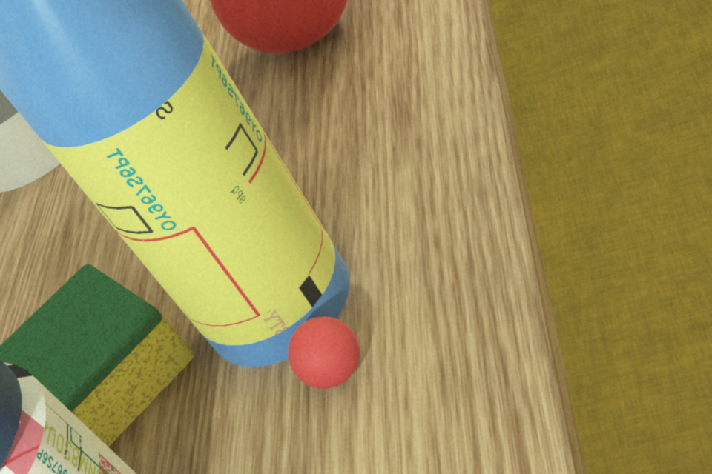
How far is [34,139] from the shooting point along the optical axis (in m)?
0.558

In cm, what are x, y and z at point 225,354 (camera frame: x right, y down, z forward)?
(-5.3, 4.7, 40.2)

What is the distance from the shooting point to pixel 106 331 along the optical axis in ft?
1.308

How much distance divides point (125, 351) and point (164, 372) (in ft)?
0.073

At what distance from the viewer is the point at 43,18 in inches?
11.65

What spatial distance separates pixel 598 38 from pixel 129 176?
1.474m

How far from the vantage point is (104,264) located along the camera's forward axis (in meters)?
0.488

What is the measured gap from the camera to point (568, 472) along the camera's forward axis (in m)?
0.313

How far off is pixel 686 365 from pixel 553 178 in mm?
402

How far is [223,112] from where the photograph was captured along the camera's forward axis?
1.102 feet

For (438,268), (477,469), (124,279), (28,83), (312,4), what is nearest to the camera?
(28,83)

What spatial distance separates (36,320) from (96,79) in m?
0.157

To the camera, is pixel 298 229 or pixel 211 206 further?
pixel 298 229

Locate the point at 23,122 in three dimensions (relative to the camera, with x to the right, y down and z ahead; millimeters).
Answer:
(-184, -63, 551)

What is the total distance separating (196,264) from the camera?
35.6 cm

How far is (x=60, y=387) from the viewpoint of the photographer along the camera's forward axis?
1.268 ft

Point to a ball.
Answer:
[323,352]

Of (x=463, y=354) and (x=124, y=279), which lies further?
(x=124, y=279)
